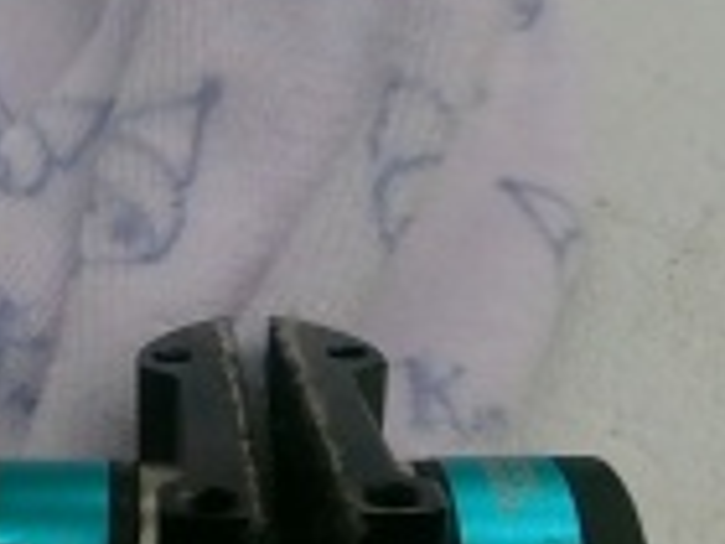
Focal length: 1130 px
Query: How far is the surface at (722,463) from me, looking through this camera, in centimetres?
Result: Roughly 15.6 cm.
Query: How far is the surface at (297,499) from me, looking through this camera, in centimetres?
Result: Roughly 9.2 cm.
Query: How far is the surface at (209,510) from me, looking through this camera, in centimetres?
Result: Roughly 8.1 cm.
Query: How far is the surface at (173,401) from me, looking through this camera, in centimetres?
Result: Roughly 9.8 cm.
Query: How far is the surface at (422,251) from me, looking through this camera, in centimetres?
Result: Roughly 16.4 cm.
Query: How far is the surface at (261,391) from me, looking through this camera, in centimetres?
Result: Roughly 12.2 cm.
